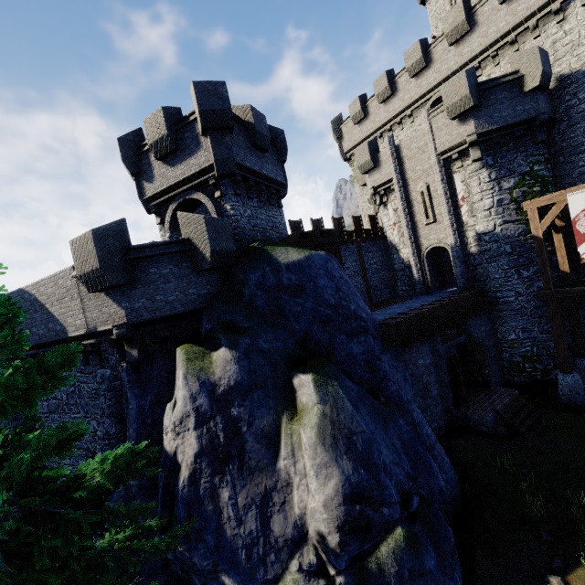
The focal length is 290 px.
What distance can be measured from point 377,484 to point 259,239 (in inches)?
389

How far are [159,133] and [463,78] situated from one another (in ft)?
51.1

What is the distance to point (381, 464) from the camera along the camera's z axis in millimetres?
7543

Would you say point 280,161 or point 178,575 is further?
point 280,161

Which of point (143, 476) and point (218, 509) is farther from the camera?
point (143, 476)

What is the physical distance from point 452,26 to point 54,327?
1110 inches

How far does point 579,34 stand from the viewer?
15070 millimetres

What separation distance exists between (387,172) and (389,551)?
2070 cm

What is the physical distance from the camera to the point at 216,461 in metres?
7.79

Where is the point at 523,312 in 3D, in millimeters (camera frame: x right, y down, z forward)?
(12946, 1102, 16406)

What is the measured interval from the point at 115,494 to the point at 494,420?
15.1 m

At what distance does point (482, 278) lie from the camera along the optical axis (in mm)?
17422

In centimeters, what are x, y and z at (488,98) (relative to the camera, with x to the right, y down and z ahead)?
(1052, -1042, 1569)

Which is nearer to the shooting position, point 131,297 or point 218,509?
point 218,509

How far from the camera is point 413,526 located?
23.6 feet

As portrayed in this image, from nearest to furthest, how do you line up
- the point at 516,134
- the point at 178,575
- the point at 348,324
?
the point at 178,575 → the point at 348,324 → the point at 516,134

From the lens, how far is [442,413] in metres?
13.9

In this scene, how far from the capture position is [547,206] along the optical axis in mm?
14211

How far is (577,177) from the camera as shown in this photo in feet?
53.0

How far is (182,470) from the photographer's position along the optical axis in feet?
25.4

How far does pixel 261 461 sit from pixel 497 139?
19.2 metres

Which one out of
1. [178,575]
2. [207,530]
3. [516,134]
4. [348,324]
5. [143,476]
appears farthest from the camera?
[516,134]

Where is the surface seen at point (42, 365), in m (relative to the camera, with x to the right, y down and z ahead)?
(-4.52, 1.31, 5.29)
